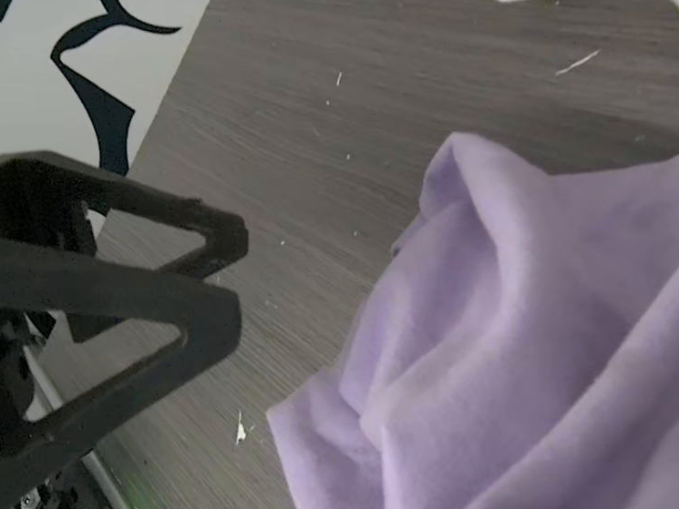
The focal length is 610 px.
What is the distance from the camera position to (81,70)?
67.4cm

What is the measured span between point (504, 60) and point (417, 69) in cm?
6.6

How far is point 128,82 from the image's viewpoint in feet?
2.30

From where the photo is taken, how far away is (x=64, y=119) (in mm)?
677

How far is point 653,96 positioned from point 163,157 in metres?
0.45

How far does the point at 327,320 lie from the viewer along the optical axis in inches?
15.40

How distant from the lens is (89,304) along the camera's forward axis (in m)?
0.16

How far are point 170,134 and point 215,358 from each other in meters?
0.49

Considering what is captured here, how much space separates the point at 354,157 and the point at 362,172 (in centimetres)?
1.7

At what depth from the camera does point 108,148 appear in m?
0.70

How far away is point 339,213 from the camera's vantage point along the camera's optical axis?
0.42 meters

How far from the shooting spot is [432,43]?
415mm

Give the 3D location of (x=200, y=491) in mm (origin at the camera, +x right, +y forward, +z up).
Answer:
(-94, 417, -155)

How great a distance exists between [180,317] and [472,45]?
0.959 ft

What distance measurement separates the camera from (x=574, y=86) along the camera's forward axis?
0.33 m

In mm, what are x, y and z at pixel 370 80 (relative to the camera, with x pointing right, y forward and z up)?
(24, 445, 110)

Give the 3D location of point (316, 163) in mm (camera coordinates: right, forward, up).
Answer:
(-14, 455, 58)
